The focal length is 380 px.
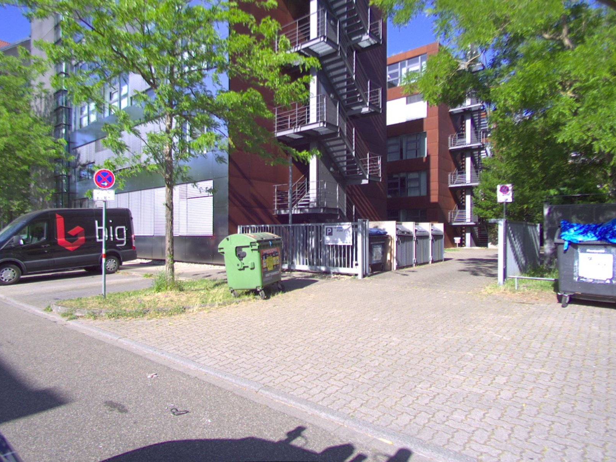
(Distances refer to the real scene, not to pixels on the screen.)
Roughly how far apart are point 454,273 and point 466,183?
23.9 meters

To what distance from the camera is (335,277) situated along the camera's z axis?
1183 cm

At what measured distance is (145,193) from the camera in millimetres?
18398

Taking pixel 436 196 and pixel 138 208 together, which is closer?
pixel 138 208

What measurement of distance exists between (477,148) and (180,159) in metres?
31.3

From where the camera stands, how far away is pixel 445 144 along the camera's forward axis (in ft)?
113

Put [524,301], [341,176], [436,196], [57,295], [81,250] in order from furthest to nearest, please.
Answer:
1. [436,196]
2. [341,176]
3. [81,250]
4. [57,295]
5. [524,301]

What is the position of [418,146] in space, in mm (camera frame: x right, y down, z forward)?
(9676, -7192, 34579)

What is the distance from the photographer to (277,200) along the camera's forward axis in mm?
16576

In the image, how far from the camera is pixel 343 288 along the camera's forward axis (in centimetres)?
964

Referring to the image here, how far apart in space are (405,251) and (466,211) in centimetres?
2335

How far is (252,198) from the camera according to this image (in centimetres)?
1559

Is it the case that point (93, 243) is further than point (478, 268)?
No

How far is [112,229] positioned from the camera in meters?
14.3

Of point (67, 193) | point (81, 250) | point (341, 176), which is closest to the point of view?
point (81, 250)

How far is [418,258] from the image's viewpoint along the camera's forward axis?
1506 centimetres

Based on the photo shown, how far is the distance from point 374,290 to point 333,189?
8918 millimetres

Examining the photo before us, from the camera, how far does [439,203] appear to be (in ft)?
109

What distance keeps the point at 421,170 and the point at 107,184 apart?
2957cm

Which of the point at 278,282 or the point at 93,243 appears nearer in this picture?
the point at 278,282

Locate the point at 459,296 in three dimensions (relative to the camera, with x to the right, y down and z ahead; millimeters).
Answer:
(3302, 1394, 8642)

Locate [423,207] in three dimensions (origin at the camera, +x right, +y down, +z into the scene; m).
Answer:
(9.82, -1.95, 33.55)

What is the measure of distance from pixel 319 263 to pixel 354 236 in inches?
142
